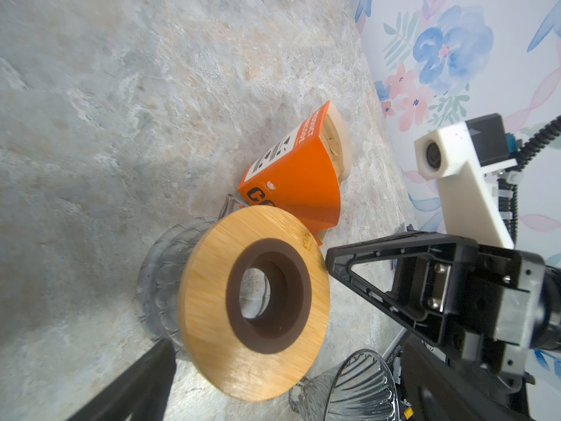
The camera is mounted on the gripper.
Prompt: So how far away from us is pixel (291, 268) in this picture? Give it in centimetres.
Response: 15.5 centimetres, roughly.

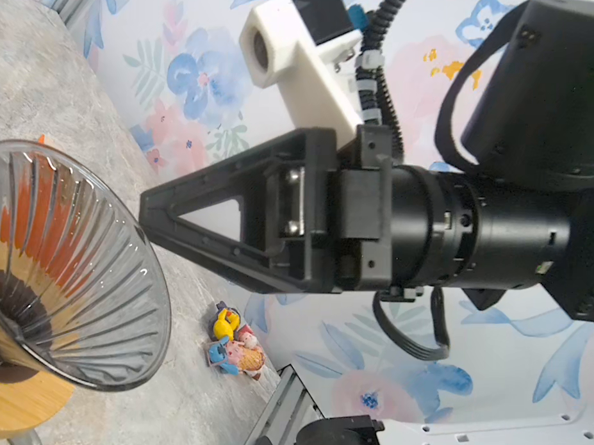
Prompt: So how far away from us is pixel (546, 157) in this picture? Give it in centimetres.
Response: 22.7 centimetres, roughly.

